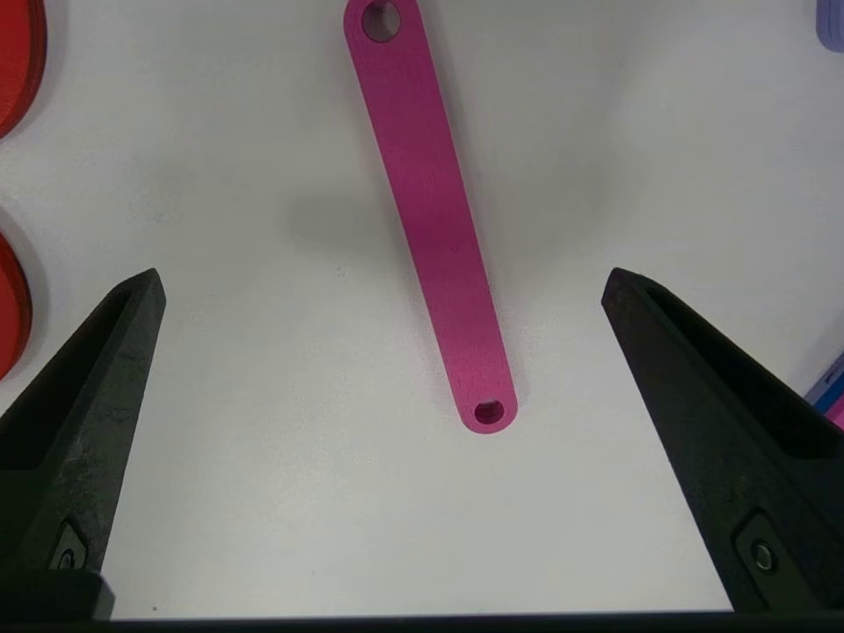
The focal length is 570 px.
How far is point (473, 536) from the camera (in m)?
0.20
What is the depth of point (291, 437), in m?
0.18
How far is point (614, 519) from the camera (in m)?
0.20
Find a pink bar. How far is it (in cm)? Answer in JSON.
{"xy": [434, 221], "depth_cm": 15.1}
